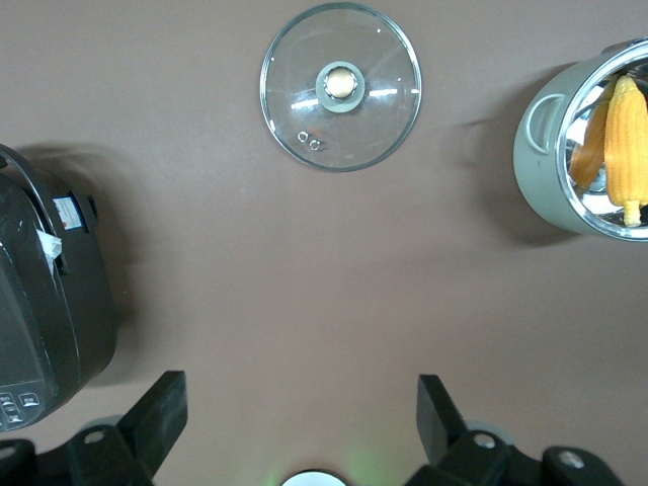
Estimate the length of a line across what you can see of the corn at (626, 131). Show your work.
Actual size ≈ 18.9 cm
Endpoints: (626, 76), (626, 225)
Size in pixels = 225 − 76 = 149 px
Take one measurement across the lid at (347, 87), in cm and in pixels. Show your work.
Actual size ≈ 23.9 cm
Endpoints: (260, 87), (420, 87)
Size in pixels = 420 − 260 = 160 px
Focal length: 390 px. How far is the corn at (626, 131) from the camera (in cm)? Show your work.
Depth = focal length × actual size / size in pixels = 390 × 18.9 / 149 = 49.5 cm
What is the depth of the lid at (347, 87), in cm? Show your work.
Depth = focal length × actual size / size in pixels = 390 × 23.9 / 160 = 58.3 cm
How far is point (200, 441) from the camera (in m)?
0.704
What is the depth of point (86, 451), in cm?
9.8
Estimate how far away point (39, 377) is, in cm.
48.7
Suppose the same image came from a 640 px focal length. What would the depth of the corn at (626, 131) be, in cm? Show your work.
Depth = focal length × actual size / size in pixels = 640 × 18.9 / 149 = 81.2 cm
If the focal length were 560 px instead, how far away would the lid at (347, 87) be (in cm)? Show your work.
Depth = focal length × actual size / size in pixels = 560 × 23.9 / 160 = 83.7 cm
